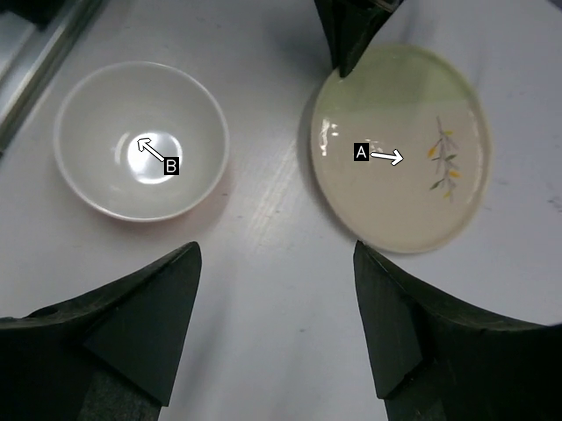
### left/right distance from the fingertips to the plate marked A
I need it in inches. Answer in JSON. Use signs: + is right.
{"right_in": 4.8}

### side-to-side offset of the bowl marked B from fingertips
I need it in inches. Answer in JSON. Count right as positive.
{"right_in": -4.5}

